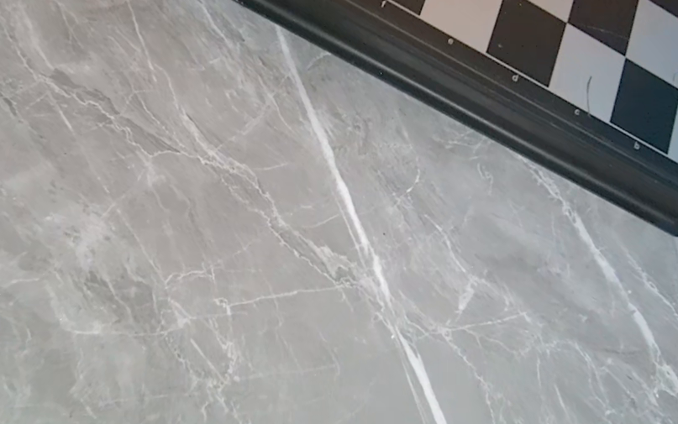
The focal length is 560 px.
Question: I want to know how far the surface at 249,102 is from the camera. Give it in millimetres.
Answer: about 269 millimetres

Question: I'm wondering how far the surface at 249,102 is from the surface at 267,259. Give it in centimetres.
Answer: about 7.1 centimetres

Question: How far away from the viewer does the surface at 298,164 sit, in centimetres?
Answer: about 27.3 centimetres

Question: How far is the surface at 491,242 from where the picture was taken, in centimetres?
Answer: about 30.4 centimetres

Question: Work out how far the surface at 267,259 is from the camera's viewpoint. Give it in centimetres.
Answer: about 26.3 centimetres

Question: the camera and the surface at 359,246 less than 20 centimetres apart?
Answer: no

